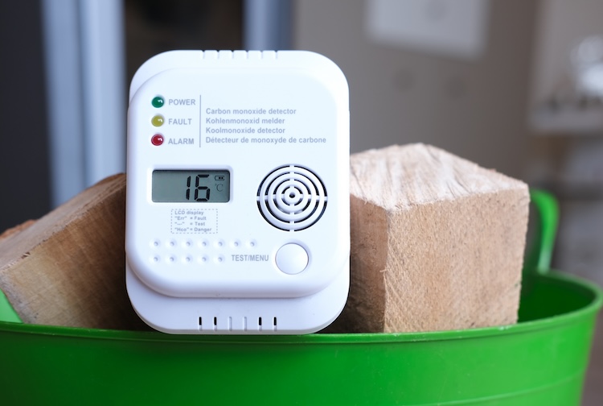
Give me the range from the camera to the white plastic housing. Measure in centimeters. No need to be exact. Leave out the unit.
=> 37
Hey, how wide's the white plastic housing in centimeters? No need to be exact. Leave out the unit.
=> 9
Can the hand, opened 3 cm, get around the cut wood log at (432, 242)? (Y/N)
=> N
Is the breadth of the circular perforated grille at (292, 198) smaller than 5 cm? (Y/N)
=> Y
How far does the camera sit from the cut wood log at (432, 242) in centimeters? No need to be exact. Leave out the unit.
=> 41
